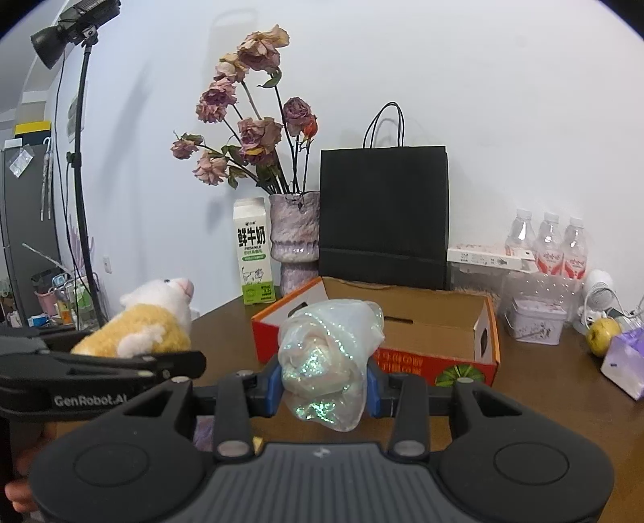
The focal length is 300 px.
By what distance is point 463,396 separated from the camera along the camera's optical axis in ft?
0.25

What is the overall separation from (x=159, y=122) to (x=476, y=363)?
3.934 ft

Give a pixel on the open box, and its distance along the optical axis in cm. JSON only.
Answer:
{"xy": [427, 334], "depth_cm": 50.3}

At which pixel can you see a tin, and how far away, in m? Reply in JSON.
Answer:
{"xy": [533, 324], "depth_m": 0.427}

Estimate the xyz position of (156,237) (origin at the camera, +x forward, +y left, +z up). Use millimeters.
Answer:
(1043, 659, 208)

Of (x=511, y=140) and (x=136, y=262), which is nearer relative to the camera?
(x=511, y=140)

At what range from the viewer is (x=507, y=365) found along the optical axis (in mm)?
385

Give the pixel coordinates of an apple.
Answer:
[602, 330]

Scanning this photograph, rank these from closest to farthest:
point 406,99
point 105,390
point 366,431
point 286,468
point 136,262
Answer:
1. point 286,468
2. point 105,390
3. point 366,431
4. point 406,99
5. point 136,262

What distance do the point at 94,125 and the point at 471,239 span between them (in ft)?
6.16

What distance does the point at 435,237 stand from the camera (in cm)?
49.1

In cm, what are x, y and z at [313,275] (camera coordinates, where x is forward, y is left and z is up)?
(66.0, 2.2, 3.2)

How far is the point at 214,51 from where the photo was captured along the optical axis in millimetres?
680

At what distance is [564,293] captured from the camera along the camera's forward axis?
45.6 centimetres

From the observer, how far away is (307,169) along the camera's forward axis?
26.99 inches

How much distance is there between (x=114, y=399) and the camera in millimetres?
97

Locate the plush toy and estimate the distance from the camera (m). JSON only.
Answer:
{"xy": [149, 326], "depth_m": 0.156}

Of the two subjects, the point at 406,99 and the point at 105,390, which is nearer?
the point at 105,390

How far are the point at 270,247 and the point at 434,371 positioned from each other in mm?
456

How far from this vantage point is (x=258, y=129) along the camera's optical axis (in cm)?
47.4

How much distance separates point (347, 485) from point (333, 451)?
0.01 metres

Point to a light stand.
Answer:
(78, 161)
